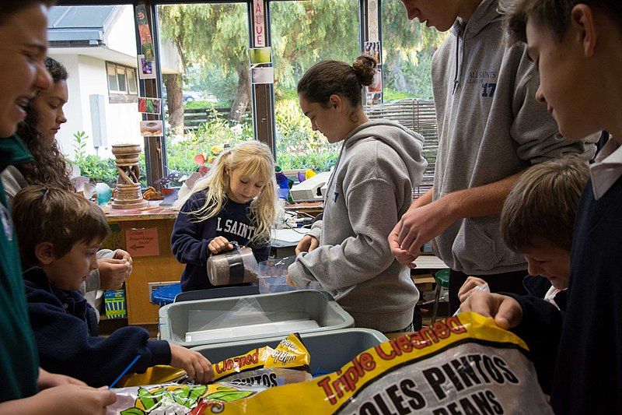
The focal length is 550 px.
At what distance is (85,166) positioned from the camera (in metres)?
4.43

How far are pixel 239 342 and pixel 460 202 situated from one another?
0.61m

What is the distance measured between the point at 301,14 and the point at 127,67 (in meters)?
1.46

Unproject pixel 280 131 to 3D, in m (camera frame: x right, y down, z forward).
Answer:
(-0.25, -0.62, 4.51)

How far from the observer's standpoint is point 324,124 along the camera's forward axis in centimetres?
181

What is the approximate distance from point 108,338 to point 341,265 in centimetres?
67

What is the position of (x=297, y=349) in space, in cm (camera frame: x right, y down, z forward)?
(-3, 30, 116)

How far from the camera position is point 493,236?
1.33 meters

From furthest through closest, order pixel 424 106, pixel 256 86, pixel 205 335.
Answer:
pixel 256 86 → pixel 424 106 → pixel 205 335

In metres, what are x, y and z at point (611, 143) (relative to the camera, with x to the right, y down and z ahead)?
(0.39, -0.08, 0.71)

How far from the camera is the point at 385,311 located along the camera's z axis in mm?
1603

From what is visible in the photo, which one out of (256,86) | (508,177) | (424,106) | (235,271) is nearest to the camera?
(508,177)

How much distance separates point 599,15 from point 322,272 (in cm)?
111

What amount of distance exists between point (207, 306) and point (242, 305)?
0.34ft

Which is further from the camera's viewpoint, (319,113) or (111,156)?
(111,156)

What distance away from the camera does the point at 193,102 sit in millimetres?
4434

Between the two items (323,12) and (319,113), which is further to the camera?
(323,12)

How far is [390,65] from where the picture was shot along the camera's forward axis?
14.5 feet

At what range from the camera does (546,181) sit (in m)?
0.89

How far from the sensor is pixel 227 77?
14.4ft

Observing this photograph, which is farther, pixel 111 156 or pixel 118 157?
pixel 111 156

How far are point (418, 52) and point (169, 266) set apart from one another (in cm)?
253

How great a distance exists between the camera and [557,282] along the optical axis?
0.95m
